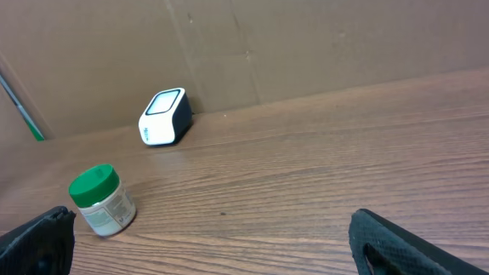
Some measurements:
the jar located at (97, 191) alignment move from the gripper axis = left: 163 mm / down: 166 mm
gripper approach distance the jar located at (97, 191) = 221 mm
